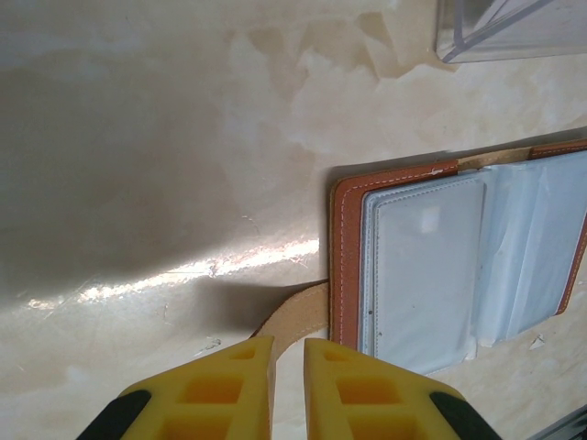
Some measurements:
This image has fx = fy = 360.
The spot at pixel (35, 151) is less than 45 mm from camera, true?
no
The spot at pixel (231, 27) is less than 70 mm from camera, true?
no
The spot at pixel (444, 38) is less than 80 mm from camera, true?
no
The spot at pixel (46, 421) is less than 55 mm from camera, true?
no
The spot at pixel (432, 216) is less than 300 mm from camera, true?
yes
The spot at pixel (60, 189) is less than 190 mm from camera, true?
yes
